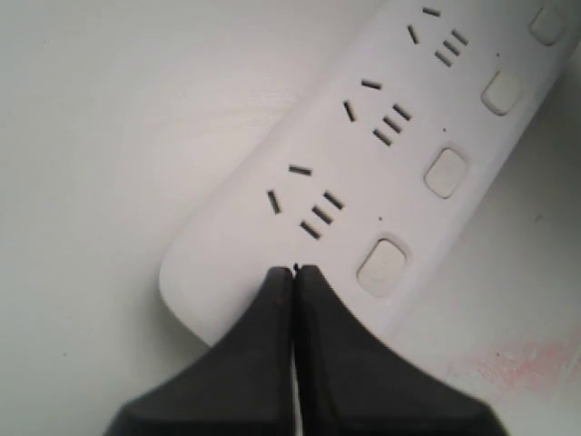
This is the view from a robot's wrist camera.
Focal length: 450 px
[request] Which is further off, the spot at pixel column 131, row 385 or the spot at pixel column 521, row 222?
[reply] Seen from the camera, of the spot at pixel column 131, row 385 and the spot at pixel column 521, row 222 the further one is the spot at pixel column 521, row 222.
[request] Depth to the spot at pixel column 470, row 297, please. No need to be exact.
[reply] The distance between the lens and the spot at pixel column 470, row 297 is 178 millimeters.
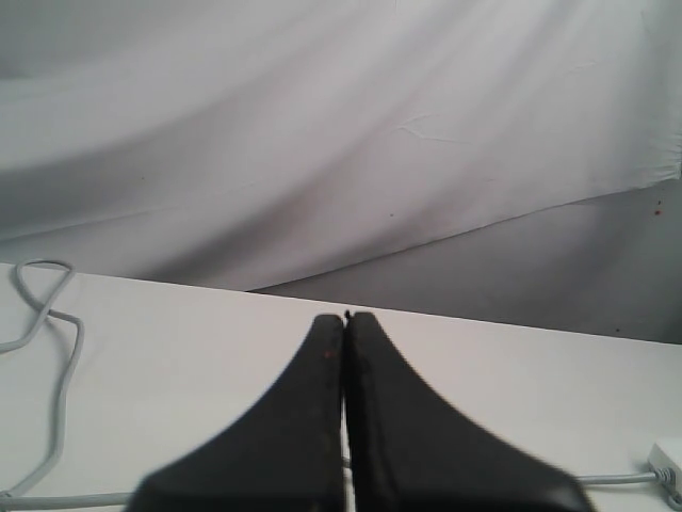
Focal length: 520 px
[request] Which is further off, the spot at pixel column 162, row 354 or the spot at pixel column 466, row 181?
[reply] Seen from the camera, of the spot at pixel column 162, row 354 and the spot at pixel column 466, row 181 the further one is the spot at pixel column 466, row 181.
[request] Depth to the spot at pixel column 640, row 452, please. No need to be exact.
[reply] The distance between the lens and the spot at pixel column 640, row 452 is 500 millimeters.
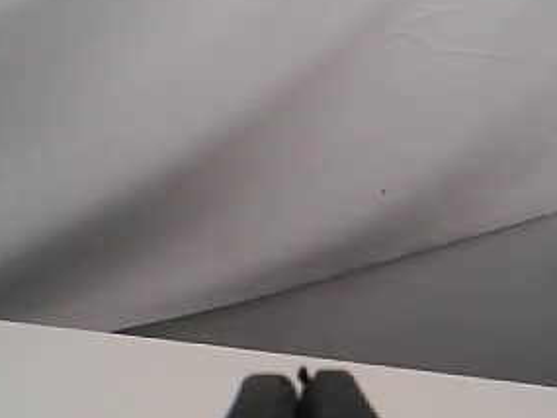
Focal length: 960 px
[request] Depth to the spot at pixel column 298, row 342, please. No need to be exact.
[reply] The distance between the lens and the spot at pixel column 298, row 342 is 1021 millimeters.
